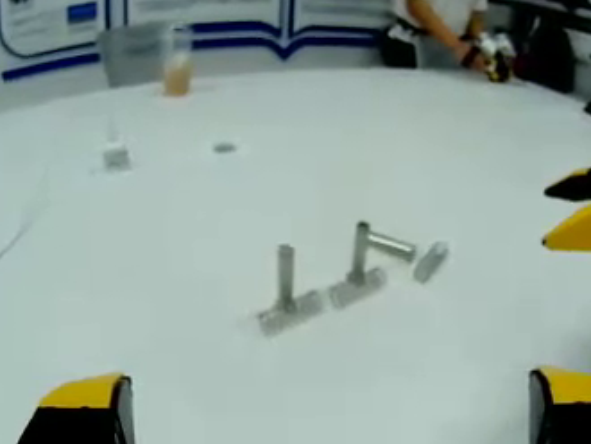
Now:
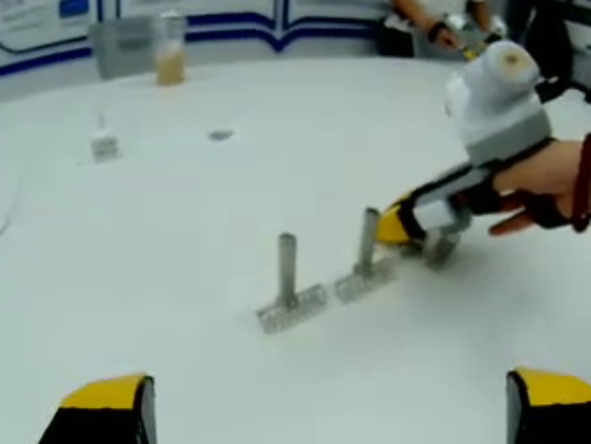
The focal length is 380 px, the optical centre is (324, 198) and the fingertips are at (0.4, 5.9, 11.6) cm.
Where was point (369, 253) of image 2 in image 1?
[362, 263]
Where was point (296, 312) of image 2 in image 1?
[293, 316]
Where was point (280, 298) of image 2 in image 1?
[278, 303]
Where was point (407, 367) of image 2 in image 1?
[395, 367]
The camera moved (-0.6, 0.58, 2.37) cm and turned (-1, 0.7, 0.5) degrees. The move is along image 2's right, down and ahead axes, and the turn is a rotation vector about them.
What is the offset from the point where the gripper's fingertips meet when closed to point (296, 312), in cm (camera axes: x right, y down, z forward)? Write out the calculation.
Same point in image 1: (293, 316)
Lens distortion: small
With the camera's turn undone = (293, 316) rotated by (1, -0.7, -0.5) degrees = (289, 309)
Disparity in x = 289 - 296 = -7 px, too small to triangulate
Estimated depth ~ 26.2 cm
Right of the camera ~ -2.0 cm
Down from the camera ~ 8.1 cm
Offset = (right, down, depth) - fingertips = (-2.0, 8.1, 26.2) - (0.4, 5.9, 11.6) = (-2.4, 2.2, 14.6) cm
If I closed now, would that point be between the fingertips? no
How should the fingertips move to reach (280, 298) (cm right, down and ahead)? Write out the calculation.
Same point in image 1: (278, 303)
Lens distortion: small
With the camera's turn undone = (278, 303) rotated by (1, -0.7, -0.5) degrees = (274, 296)
Disparity in x = 274 - 280 = -6 px, too small to triangulate
Estimated depth ~ 26.4 cm
Right of the camera ~ -3.2 cm
Down from the camera ~ 7.1 cm
Offset = (right, down, depth) - fingertips = (-3.2, 7.1, 26.4) - (0.4, 5.9, 11.6) = (-3.6, 1.2, 14.8) cm
If I closed now, would that point be between the fingertips? no
